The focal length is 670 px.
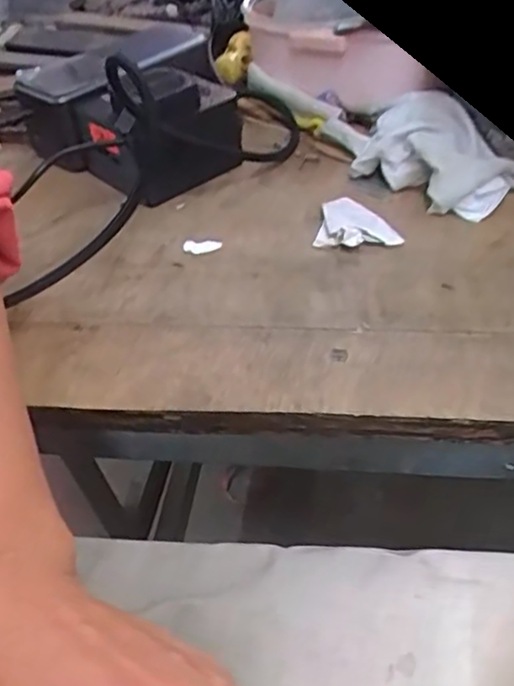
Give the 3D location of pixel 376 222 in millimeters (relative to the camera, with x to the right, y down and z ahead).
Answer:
(64, -64, 362)

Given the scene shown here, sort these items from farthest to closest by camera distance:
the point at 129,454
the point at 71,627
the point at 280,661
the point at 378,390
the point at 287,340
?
the point at 129,454
the point at 287,340
the point at 378,390
the point at 280,661
the point at 71,627

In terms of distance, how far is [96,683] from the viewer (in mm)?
161

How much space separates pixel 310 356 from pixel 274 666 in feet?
0.420

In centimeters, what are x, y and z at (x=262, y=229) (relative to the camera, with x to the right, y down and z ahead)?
(0.3, -6.4, 38.0)

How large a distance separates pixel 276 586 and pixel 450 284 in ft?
0.547

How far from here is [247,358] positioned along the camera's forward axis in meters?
0.298

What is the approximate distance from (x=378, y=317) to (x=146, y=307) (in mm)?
112

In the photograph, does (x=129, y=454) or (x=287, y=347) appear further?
(x=129, y=454)

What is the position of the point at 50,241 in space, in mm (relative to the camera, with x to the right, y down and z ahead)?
(-119, -59, 393)

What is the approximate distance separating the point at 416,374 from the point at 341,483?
112mm

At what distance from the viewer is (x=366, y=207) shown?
1.236 feet

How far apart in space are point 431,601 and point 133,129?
27.7 cm

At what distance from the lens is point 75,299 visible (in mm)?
341

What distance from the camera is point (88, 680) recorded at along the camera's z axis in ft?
0.529

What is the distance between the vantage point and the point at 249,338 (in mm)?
307

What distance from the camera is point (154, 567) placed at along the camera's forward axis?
0.262 meters

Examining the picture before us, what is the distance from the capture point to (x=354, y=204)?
37.7 cm

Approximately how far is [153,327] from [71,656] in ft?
0.566

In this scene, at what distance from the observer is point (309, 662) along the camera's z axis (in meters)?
0.222

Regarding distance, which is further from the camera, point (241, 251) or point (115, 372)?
point (241, 251)

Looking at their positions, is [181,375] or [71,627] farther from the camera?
[181,375]

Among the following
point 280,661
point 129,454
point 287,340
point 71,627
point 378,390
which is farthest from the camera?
point 129,454
